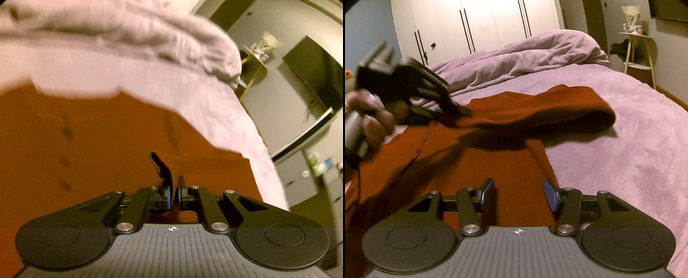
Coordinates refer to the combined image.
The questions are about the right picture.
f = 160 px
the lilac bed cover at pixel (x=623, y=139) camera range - 19.1 cm
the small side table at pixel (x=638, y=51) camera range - 140.7 cm
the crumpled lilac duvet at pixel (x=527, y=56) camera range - 62.9 cm
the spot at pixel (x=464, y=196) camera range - 8.6 cm
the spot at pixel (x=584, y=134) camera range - 21.0 cm
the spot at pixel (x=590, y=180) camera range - 15.4 cm
